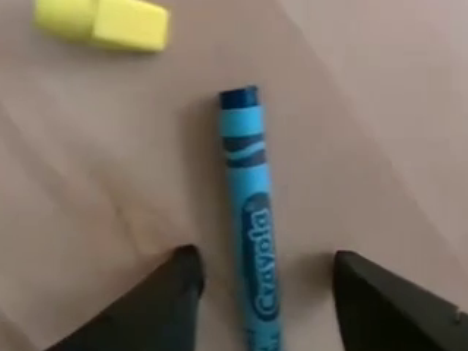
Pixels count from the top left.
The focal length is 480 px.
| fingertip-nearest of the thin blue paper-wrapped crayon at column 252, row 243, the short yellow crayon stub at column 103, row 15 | the thin blue paper-wrapped crayon |
